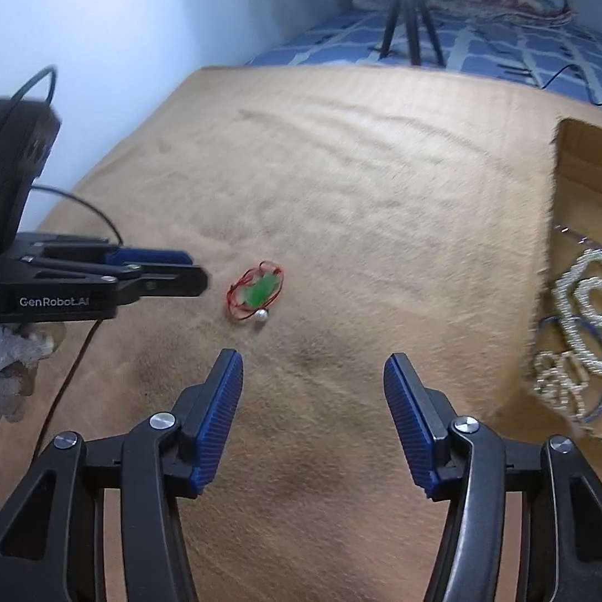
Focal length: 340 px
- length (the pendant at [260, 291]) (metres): 0.053
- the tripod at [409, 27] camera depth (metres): 0.406
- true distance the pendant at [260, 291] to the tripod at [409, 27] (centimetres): 45.6
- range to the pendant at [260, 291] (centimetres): 24.2
